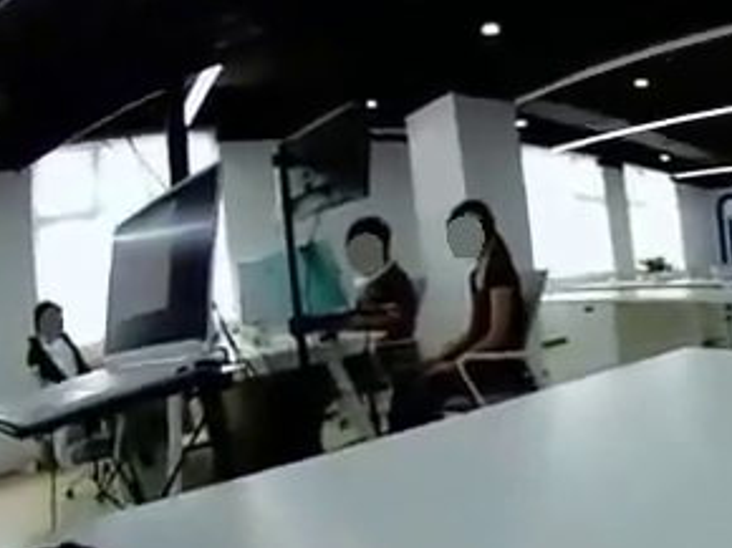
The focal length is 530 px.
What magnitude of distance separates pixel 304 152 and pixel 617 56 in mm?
3383

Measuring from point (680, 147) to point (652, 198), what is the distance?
79.0 centimetres

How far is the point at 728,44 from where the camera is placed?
11.591 feet

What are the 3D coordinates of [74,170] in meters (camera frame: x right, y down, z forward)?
(-2.602, -1.063, 4.255)

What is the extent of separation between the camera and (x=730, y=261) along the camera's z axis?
17.857 feet

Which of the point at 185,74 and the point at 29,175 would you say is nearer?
the point at 185,74

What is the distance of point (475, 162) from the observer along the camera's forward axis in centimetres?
468.7

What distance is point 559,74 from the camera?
4.467 m

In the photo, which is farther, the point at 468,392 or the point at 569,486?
the point at 468,392

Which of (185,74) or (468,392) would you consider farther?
(468,392)

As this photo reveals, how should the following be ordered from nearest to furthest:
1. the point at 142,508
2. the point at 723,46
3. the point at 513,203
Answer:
the point at 142,508 < the point at 723,46 < the point at 513,203

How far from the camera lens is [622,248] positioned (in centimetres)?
548.6

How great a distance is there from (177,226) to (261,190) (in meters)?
4.464

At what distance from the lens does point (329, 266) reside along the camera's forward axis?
1.822 m

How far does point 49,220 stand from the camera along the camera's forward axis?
13.479 ft

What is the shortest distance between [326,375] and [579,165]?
4544 millimetres

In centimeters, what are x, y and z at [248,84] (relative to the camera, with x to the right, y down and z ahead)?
(-100.3, -163.5, 427.0)

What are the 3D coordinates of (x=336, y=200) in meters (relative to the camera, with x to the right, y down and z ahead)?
(-0.101, -0.254, 1.830)

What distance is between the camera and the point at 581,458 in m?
0.433

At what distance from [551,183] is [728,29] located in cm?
282.0

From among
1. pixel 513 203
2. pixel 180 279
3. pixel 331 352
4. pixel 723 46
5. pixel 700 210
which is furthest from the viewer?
pixel 700 210

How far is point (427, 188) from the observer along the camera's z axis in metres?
4.968

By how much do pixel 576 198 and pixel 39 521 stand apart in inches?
227.69
